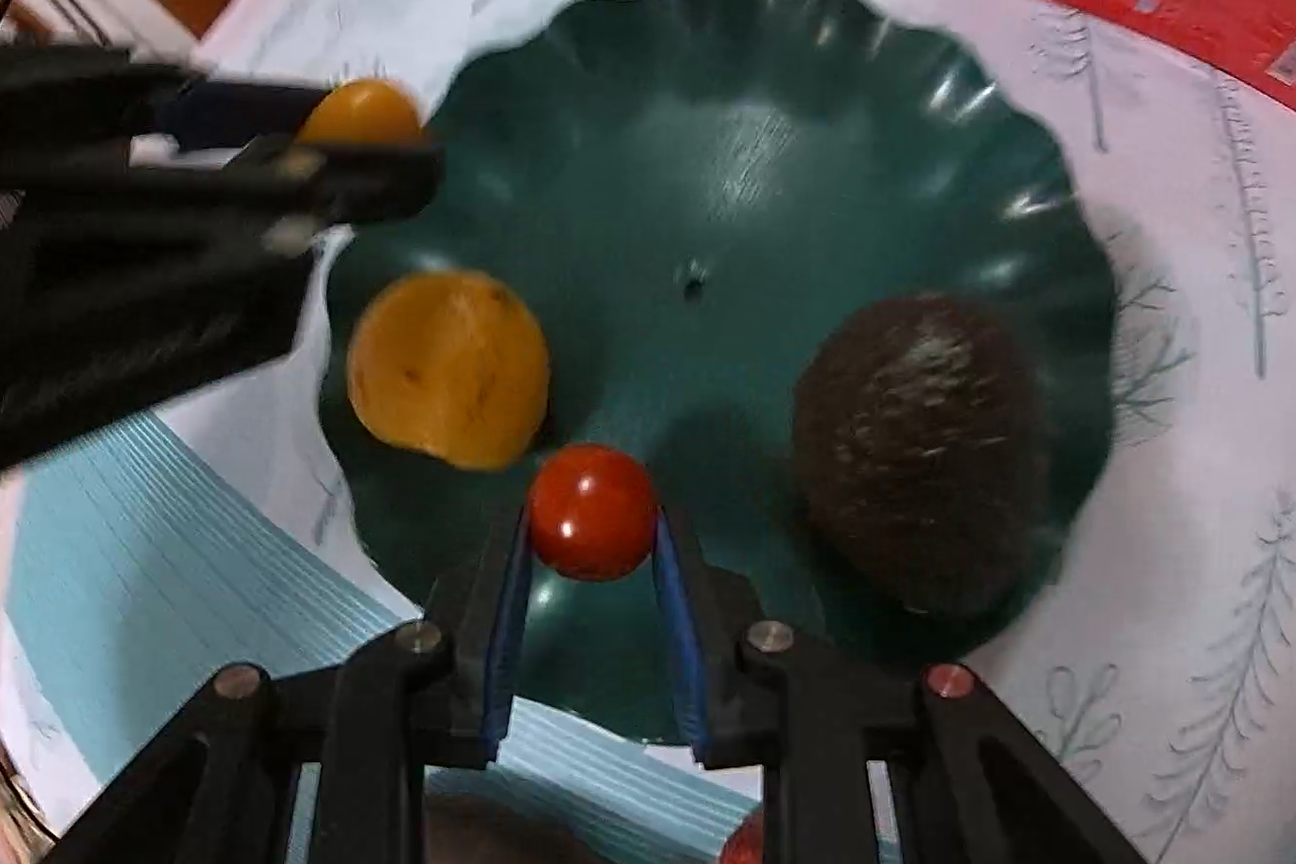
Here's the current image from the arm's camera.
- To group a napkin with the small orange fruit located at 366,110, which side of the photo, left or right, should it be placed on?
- Left.
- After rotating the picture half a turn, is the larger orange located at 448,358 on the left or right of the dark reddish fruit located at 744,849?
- Right.
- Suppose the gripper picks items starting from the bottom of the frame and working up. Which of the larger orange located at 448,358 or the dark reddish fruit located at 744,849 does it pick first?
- The dark reddish fruit.
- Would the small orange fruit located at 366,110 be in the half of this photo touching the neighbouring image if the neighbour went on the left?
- Yes.
